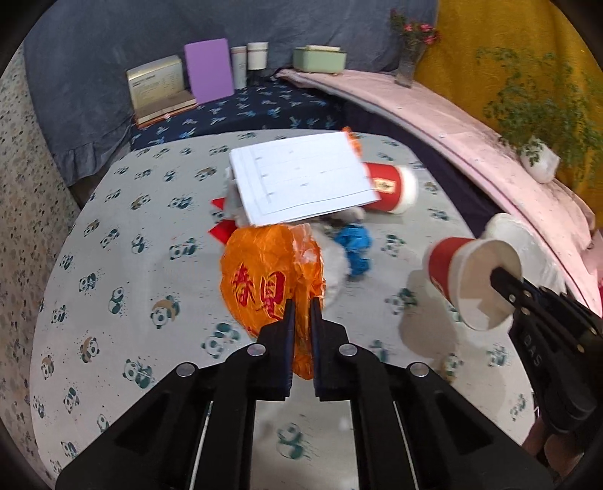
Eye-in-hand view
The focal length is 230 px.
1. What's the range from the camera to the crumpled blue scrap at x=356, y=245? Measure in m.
I'd say 0.234 m.
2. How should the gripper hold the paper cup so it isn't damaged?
Gently, without squeezing it.
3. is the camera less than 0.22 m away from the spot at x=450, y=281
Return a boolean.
True
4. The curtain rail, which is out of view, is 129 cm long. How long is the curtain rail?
129 cm.
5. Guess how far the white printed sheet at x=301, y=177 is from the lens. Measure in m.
Around 0.179 m.
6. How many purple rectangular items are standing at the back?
Just one.
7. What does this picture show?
A robot gripper holds a crumpled orange wrapper over a table with a panda-patterned cloth, with paper cups, a white sheet and other scraps around it.
